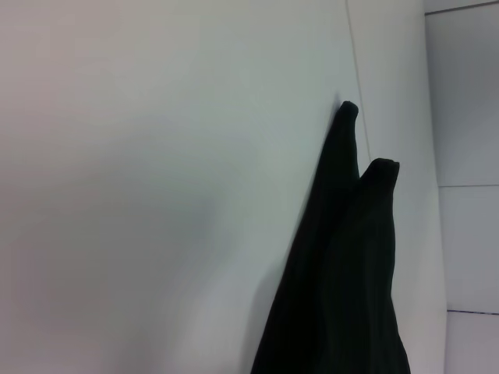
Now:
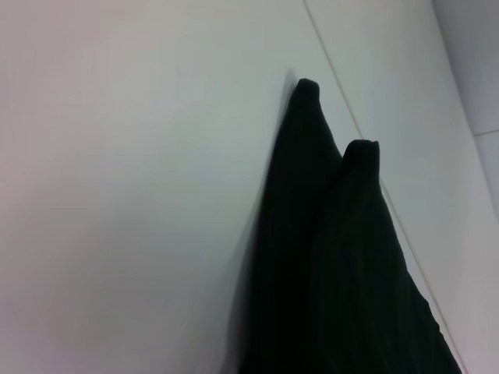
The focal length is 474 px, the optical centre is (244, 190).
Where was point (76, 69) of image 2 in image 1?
[239, 60]
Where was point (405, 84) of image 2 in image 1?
[400, 127]
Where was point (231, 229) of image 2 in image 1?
[292, 202]
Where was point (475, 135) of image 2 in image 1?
[439, 187]
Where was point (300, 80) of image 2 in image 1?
[344, 102]
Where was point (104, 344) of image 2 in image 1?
[228, 252]
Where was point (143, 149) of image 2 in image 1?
[260, 127]
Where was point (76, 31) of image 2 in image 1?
[242, 33]
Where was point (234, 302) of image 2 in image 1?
[287, 256]
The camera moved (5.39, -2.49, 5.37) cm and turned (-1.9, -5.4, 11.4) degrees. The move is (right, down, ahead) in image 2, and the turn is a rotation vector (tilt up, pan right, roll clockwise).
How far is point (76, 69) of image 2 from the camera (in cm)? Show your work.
In image 1: (239, 60)
Lens distortion: small
With the camera's turn undone = (239, 60) rotated by (1.9, 5.4, -11.4) degrees = (256, 42)
Shift in x = 256 - 76 = 180 px
Pixels from centre = 256 - 244 = 12 px
Depth = (focal length * move right - pixels from centre * move ahead) / shift = (474 * 5.39 - 12 * 5.37) / 180 = (2554.86 - 64.44) / 180 = 2490.42 / 180 = 13.8 cm
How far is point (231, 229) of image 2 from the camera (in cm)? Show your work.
In image 1: (292, 202)
Lens distortion: small
With the camera's turn undone = (292, 202) rotated by (1.9, 5.4, -11.4) degrees = (337, 172)
Shift in x = 337 - 231 = 106 px
Pixels from centre = 337 - 244 = 93 px
Depth = (focal length * move right - pixels from centre * move ahead) / shift = (474 * 5.39 - 93 * 5.37) / 106 = (2554.86 - 499.41) / 106 = 2055.45 / 106 = 19.4 cm
